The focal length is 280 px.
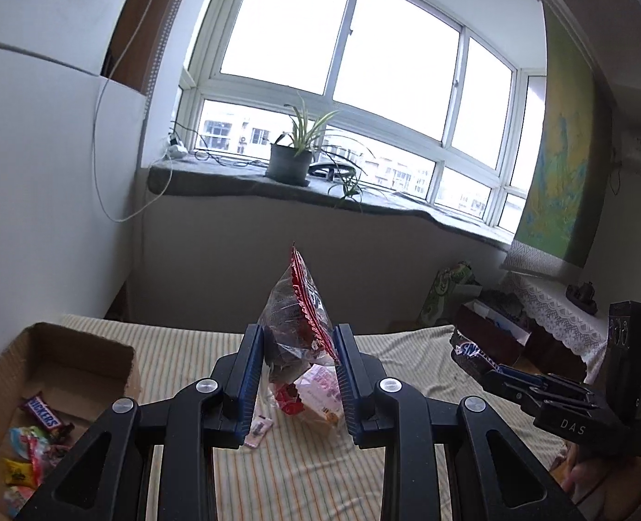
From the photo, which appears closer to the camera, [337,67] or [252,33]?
[252,33]

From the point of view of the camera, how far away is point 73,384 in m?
0.22

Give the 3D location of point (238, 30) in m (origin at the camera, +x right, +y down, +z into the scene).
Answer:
(-0.410, -1.231, 1.099)

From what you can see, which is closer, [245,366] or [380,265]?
[245,366]

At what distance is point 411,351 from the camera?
514 mm

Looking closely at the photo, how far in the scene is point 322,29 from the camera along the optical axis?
1223 mm

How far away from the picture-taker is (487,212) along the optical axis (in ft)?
6.82

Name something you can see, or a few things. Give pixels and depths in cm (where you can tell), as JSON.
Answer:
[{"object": "clear red-edged plastic snack bag", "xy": [299, 317]}, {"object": "wrapped bread slice", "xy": [320, 397], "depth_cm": 31.1}]

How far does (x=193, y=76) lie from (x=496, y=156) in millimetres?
2215

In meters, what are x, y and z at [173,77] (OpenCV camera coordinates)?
(-0.469, -0.604, 0.700)

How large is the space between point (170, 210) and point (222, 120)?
0.86 metres

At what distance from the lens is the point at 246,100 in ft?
4.19

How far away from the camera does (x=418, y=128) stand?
1.65 meters

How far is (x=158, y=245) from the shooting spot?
72.2 centimetres

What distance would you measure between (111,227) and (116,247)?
2.85 inches

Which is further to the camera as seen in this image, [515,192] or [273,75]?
[515,192]

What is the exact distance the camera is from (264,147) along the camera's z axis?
1425 mm

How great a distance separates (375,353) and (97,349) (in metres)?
0.43
